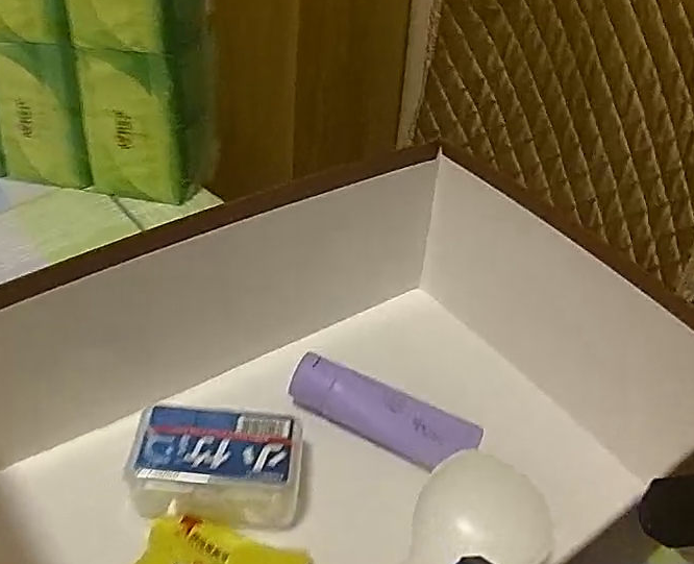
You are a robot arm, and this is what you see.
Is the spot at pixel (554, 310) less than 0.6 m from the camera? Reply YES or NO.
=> YES
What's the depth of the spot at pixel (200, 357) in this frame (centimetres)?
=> The depth is 43.2 cm.
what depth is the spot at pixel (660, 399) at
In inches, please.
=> Its depth is about 15.4 in.
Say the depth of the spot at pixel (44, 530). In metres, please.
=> The depth is 0.353 m.
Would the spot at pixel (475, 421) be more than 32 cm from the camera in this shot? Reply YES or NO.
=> YES
